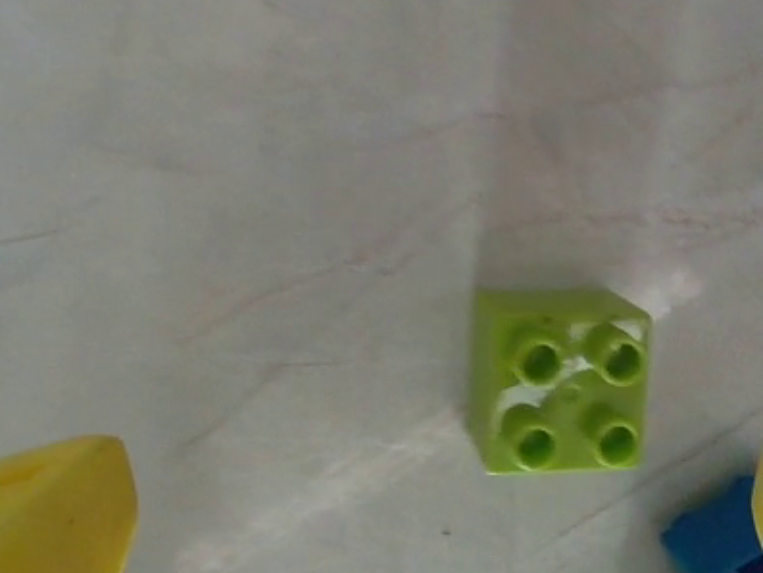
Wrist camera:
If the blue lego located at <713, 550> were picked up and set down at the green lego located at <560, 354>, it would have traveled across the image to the left.
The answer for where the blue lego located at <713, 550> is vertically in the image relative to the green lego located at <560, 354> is down.
